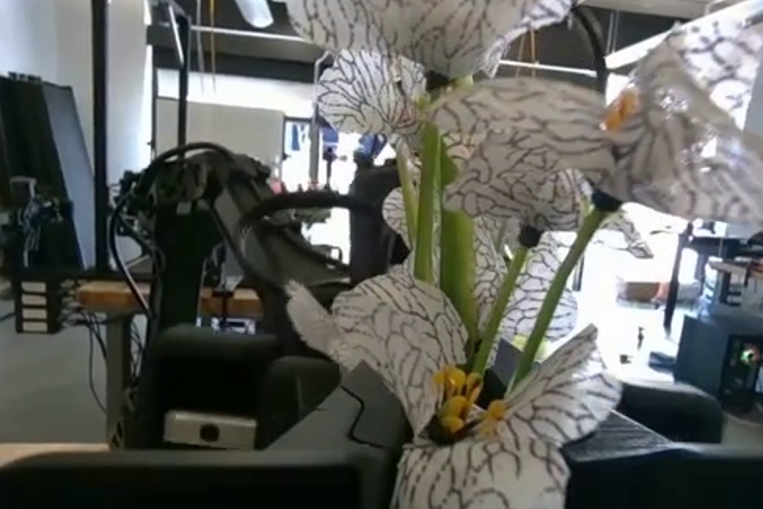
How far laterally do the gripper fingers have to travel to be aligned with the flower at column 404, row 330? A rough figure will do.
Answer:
left: 0.01 m
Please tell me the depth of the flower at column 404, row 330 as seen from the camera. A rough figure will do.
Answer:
about 0.09 m
